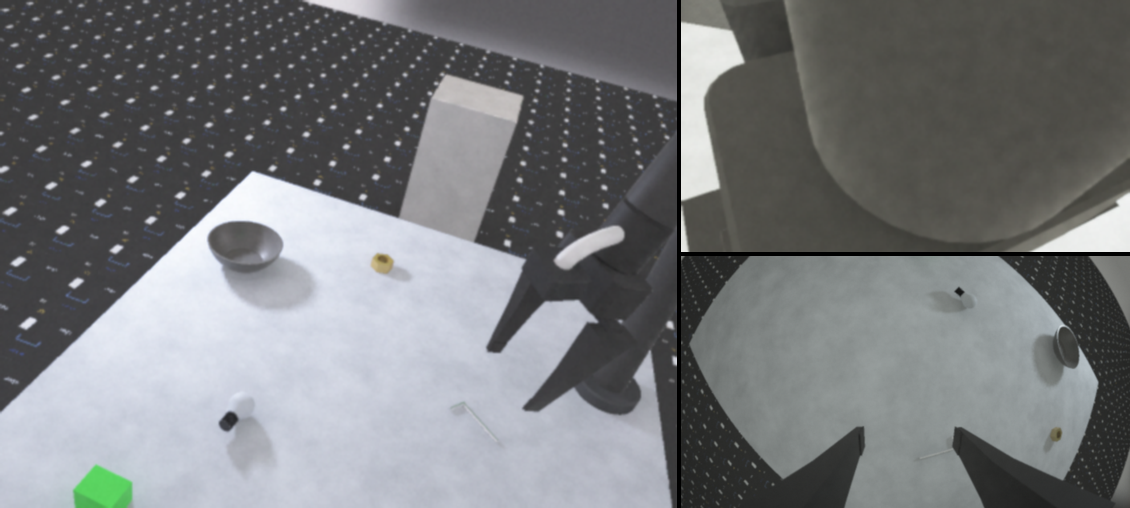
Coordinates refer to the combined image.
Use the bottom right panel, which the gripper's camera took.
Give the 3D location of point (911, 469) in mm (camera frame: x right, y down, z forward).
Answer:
(11, 156, 298)

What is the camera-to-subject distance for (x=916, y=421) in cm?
30.8

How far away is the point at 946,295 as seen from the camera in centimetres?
34.0

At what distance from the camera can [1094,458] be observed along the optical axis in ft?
3.878

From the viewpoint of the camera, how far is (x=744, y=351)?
0.919ft

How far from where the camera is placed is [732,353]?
275mm

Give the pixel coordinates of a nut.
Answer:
(1053, 434)

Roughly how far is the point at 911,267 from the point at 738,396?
46.5cm

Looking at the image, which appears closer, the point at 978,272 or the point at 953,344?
the point at 953,344

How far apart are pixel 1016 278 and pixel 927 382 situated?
39.5cm

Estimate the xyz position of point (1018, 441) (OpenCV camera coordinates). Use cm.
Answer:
(24.5, 12.5, 32.8)

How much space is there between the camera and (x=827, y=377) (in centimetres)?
29.8

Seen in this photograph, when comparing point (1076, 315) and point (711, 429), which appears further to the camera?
point (1076, 315)

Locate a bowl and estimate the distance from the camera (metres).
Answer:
(1066, 348), 0.366 metres

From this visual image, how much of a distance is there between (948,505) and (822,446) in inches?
10.66

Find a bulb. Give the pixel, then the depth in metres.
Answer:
(967, 298), 0.317 metres

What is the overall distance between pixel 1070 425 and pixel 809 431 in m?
0.644

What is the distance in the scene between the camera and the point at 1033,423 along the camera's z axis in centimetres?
33.7

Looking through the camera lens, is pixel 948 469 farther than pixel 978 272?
No

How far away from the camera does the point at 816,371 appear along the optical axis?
29.7 centimetres
